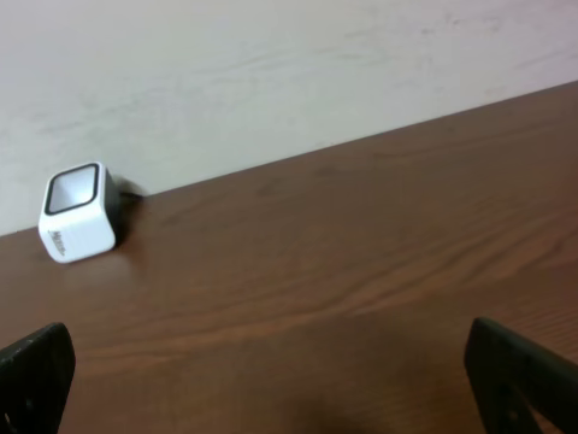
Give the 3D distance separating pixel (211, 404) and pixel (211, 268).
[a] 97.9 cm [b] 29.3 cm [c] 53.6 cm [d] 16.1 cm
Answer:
[d]
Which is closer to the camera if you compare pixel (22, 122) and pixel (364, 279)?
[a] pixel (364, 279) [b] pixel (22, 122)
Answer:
[a]
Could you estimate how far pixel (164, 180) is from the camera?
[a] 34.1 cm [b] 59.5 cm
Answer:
[b]
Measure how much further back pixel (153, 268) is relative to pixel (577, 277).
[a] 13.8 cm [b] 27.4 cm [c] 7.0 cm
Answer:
[a]
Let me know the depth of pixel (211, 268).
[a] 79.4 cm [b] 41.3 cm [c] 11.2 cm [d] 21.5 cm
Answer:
[b]
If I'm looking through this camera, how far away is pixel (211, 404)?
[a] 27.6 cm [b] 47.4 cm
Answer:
[a]
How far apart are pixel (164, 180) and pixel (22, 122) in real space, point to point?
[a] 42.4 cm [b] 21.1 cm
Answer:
[b]
